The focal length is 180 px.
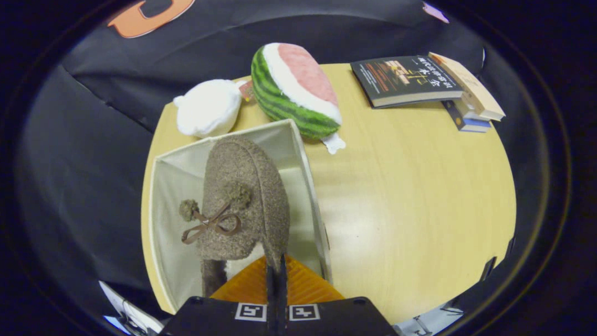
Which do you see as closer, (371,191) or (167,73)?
(371,191)

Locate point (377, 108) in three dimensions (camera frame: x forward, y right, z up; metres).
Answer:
(0.368, 0.187, 0.163)

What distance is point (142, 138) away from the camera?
0.606 meters

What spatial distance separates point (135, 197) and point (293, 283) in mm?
890

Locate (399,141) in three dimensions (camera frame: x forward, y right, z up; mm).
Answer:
(333, 217, 69)

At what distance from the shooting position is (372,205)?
28.4cm

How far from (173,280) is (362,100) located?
1.762 feet

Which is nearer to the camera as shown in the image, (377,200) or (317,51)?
(377,200)

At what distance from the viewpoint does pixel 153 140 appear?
0.454 metres

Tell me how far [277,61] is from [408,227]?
404mm

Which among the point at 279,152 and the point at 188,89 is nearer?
the point at 279,152

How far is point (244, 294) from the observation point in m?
0.071

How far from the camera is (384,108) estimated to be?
370mm

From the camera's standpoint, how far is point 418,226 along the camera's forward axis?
0.250 metres

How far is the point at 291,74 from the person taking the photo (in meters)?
0.255

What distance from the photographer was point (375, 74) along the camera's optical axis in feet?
1.162

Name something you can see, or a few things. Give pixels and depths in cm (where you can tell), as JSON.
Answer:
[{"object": "open cream fabric box", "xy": [168, 209], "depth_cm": 18.8}, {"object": "fuzzy brown bow-trimmed slipper", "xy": [240, 198]}]

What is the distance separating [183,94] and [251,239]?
0.736 metres
